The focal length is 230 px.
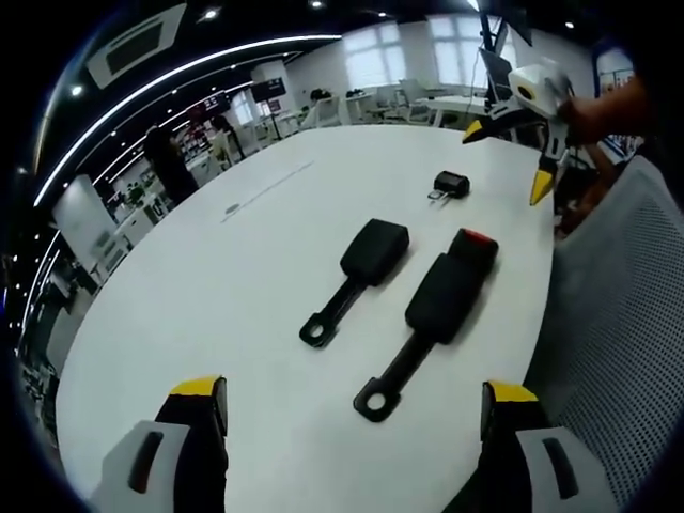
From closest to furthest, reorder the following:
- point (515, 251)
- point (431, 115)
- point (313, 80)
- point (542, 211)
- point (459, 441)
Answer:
1. point (459, 441)
2. point (515, 251)
3. point (542, 211)
4. point (431, 115)
5. point (313, 80)

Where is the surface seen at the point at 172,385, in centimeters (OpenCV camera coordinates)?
(-22.3, 14.1, 19.0)

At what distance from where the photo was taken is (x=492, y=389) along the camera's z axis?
8.1 cm

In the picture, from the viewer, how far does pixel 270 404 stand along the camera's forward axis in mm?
171

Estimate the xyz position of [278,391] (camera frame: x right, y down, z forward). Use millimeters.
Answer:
(-67, 109, 178)

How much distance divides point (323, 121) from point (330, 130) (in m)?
1.92

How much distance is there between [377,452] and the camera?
0.430ft

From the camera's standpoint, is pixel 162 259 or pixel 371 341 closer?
pixel 371 341

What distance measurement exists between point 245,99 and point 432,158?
16.531ft

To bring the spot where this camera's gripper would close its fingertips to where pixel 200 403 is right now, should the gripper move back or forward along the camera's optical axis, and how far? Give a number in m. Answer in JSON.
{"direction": "back", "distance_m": 0.050}

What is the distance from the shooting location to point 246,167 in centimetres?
68.1

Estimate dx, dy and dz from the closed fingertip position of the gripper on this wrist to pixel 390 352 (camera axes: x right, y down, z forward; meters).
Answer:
(0.030, 0.011, 0.070)

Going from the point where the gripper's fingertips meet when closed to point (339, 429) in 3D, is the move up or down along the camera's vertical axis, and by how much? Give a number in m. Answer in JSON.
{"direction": "down", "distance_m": 0.066}

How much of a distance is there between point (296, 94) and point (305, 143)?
4284 millimetres

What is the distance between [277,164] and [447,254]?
59.4 cm

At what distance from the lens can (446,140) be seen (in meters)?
0.52

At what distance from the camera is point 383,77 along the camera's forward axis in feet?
10.11

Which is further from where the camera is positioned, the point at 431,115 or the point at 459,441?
the point at 431,115

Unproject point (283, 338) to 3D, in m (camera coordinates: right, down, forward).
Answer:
(-0.069, 0.067, 0.215)

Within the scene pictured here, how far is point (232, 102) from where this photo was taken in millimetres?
3230

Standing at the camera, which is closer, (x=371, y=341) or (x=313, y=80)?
(x=371, y=341)

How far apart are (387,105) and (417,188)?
3.98m

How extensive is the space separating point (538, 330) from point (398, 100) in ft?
13.59

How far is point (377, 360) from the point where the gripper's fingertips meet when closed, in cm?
7.2

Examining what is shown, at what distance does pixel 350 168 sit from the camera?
45.6cm

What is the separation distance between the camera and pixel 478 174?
357mm

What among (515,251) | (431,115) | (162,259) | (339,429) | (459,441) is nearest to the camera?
(459,441)
